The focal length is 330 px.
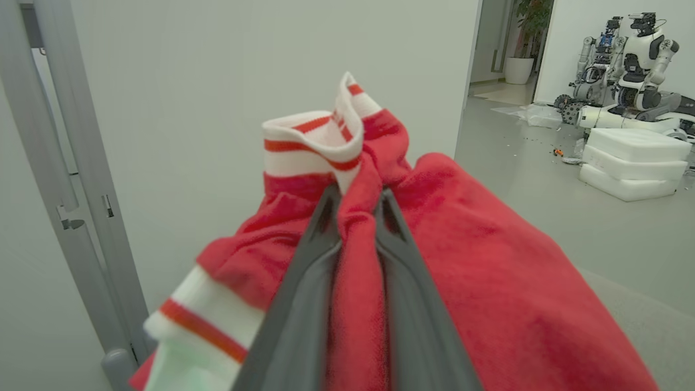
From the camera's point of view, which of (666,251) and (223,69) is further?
(666,251)

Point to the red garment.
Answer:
(494, 294)

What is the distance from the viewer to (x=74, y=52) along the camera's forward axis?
0.38 m

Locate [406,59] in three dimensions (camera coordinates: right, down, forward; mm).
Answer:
(149, -341, 797)

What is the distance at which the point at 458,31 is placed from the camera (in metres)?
0.90

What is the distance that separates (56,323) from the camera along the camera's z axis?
1.535 ft

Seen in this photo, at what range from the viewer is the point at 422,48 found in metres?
0.82

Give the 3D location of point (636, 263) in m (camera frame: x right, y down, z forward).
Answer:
(1.116, 0.264, 1.241)

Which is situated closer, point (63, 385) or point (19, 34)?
point (19, 34)

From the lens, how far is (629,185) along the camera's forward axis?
162.0cm

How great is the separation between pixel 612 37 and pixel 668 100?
95.3 cm

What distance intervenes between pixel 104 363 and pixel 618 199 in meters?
2.17

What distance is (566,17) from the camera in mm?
3059

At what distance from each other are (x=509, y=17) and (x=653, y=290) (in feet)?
13.10

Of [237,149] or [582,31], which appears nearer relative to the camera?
[237,149]

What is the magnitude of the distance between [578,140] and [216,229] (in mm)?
2822

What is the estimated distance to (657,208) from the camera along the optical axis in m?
1.61

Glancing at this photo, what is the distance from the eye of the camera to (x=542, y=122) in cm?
300.8
